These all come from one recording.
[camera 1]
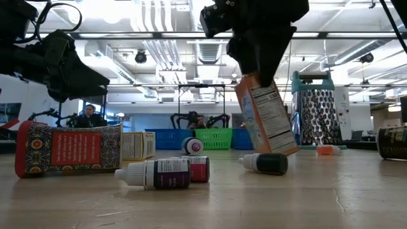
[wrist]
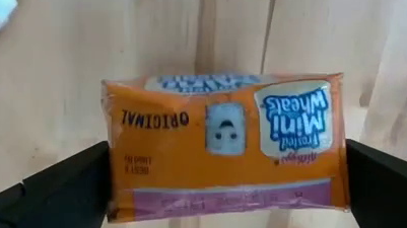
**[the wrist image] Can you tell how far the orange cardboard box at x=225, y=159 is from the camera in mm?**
90 mm.

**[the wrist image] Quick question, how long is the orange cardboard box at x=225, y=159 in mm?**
66 mm.

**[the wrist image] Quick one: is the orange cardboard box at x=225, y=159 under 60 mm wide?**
Yes.

